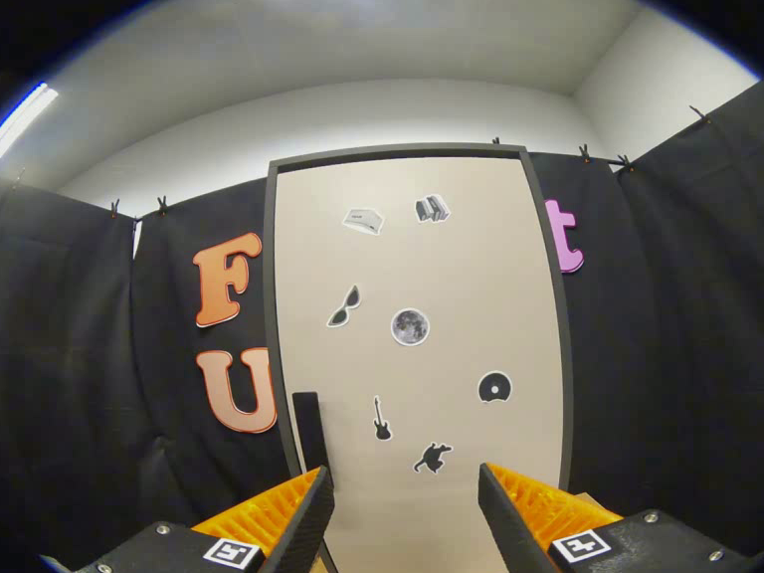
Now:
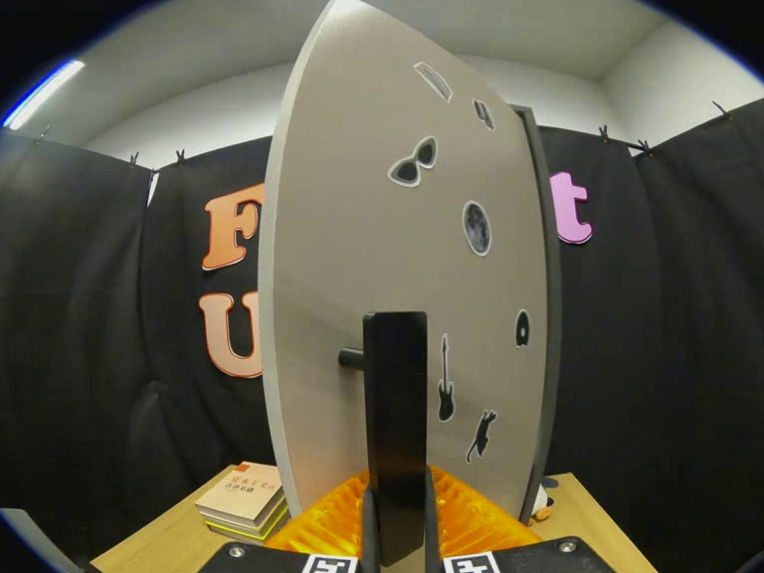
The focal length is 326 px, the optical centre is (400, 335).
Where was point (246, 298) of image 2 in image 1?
[245, 356]
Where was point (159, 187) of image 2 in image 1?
[143, 237]
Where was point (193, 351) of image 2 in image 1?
[195, 408]
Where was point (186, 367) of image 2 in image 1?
[190, 423]
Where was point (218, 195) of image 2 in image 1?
[205, 247]
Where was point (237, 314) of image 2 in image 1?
[237, 372]
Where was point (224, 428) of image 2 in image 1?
[236, 481]
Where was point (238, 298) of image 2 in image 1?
[237, 356]
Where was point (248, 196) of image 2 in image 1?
[236, 247]
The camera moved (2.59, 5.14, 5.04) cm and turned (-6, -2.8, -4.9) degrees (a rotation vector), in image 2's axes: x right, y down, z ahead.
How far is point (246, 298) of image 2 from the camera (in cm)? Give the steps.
In image 1: (245, 356)
Lens distortion: too large to triangulate
Estimated depth ≈ 85.0 cm
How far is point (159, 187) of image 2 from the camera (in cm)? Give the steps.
In image 1: (143, 237)
Lens distortion: too large to triangulate
Estimated depth ≈ 89.6 cm
